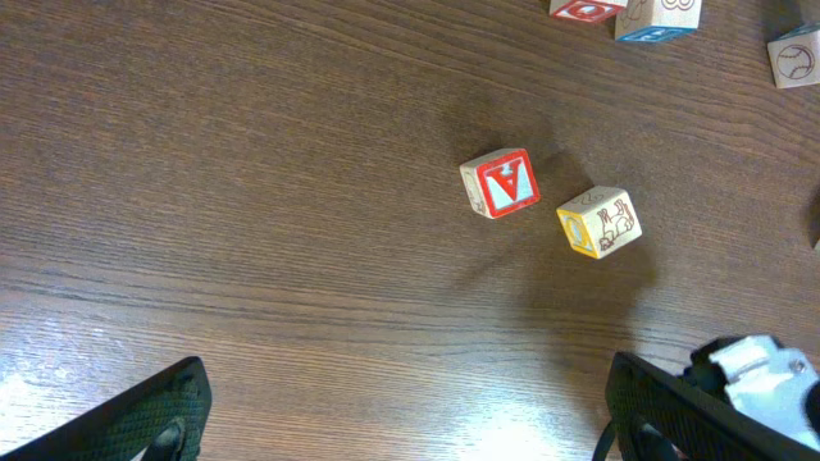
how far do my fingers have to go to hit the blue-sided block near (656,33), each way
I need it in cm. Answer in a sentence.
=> The end effector reaches the blue-sided block near (656,33) with its fingertips after moving 13.9 cm right, 7.0 cm up and 18.9 cm forward.
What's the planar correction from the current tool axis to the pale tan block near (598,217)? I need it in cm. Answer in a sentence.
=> In the gripper's frame, pointing the fingers straight at the pale tan block near (598,217) calls for a shift of 10.6 cm right and 2.3 cm down.
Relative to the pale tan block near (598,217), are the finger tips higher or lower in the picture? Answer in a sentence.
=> In the picture, the finger tips appear lower than the pale tan block near (598,217).
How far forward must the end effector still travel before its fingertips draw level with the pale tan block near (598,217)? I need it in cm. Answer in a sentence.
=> The remaining forward travel before the fingers are even with the pale tan block near (598,217) is 14.3 cm.
